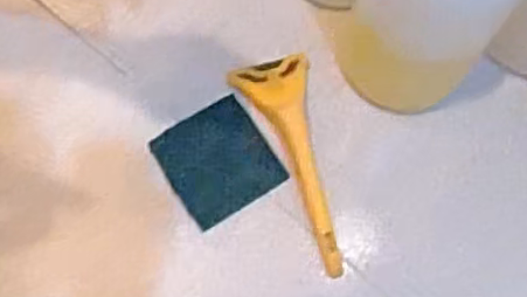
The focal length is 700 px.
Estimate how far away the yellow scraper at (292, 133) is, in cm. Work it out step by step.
Edges: (237, 69), (341, 275)
Real size ≈ 16.6 cm
Apparent size = √((341 - 237)² + (275 - 69)²) = 231 px
Distance = focal length × real size / apparent size = 700 × 16.6 / 231 = 50.3 cm
